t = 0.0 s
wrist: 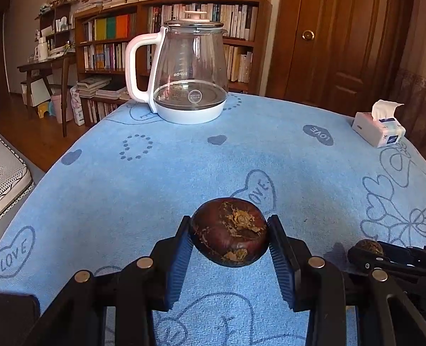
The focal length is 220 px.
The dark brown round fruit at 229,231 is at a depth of ten centimetres.
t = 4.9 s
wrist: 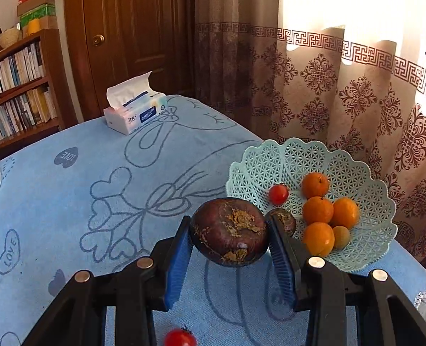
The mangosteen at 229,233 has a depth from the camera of ten centimetres.
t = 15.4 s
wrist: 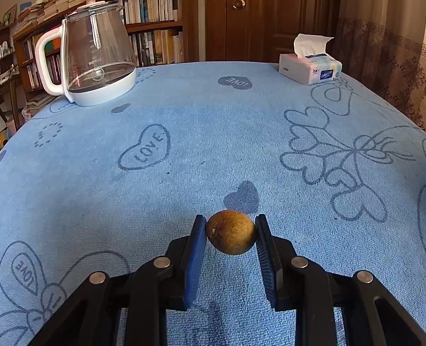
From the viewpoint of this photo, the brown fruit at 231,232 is eleven centimetres away.
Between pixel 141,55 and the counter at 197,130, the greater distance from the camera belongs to pixel 141,55.
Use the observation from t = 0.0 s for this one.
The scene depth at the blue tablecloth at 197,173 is twenty-nine centimetres.
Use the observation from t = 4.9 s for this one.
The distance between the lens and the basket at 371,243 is nineteen centimetres.
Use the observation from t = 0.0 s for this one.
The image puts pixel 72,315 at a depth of five centimetres.
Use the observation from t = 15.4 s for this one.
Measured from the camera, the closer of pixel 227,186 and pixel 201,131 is pixel 227,186.
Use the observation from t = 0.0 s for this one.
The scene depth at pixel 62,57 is one hundred thirty-five centimetres.
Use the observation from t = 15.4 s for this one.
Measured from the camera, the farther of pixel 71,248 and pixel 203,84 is pixel 203,84.
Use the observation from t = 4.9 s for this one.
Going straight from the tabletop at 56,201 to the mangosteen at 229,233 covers thirty-three centimetres.
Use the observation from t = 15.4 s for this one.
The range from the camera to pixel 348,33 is seventy-four centimetres.
